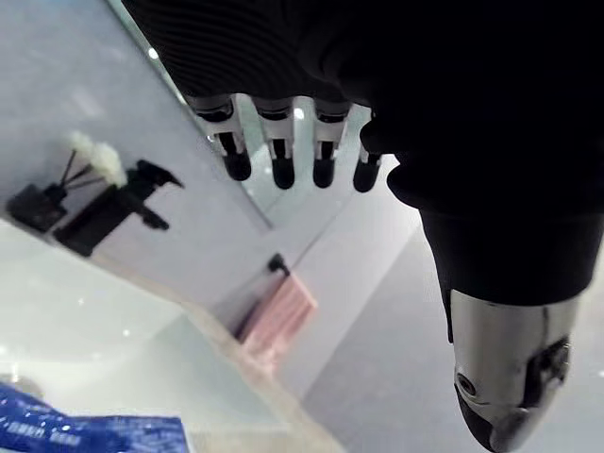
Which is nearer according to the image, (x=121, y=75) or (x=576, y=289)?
(x=576, y=289)

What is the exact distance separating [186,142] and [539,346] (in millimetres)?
721

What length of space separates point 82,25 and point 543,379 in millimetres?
677

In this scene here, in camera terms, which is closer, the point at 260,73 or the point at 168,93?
the point at 260,73

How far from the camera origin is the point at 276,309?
1.02 metres

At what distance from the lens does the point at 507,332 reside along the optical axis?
7.9cm

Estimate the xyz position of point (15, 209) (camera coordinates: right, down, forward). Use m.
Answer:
(-0.431, -0.038, 0.414)

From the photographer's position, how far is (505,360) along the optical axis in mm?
84

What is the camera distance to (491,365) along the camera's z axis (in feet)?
0.29

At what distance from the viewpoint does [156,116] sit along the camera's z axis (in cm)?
58.8

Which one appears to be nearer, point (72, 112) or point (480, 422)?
point (480, 422)

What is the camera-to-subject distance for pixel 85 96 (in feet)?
1.57

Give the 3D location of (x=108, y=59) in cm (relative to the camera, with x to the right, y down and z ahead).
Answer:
(-35.0, -30.2, 49.2)

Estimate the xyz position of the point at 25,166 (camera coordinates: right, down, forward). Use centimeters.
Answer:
(-43.5, -10.4, 43.3)

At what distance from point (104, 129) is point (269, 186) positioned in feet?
1.47

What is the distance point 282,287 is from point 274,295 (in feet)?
0.14

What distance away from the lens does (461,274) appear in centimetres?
7.7

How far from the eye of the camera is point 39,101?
0.43 m

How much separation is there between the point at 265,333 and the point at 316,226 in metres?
0.42

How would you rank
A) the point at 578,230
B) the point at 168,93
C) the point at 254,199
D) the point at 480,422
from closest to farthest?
the point at 578,230 < the point at 480,422 < the point at 168,93 < the point at 254,199

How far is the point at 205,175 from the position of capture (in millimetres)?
720

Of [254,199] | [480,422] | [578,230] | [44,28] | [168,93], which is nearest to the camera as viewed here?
[578,230]

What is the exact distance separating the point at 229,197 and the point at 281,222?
21.5cm
